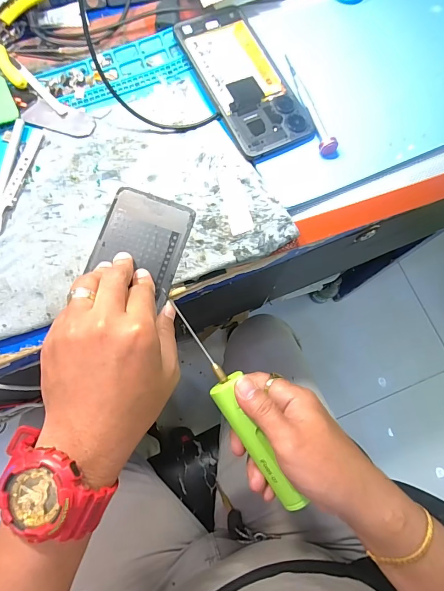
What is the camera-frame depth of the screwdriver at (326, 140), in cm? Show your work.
Edges: (286, 54), (327, 160)
Physical span across the view: about 11.0 cm
Span in pixels = sqrt((327 - 286)^2 + (160 - 54)^2) = 114 px
Focal length: about 350 px
Distance from the camera = focal length * physical span / span in pixels = 350 * 11.0 / 114 = 33.8 cm
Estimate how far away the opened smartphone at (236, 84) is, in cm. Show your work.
Edges: (204, 15), (284, 147)
Physical span across the view: about 15.2 cm
Span in pixels = sqrt((284 - 204)^2 + (147 - 15)^2) = 154 px
Distance from the camera = focal length * physical span / span in pixels = 350 * 15.2 / 154 = 34.5 cm
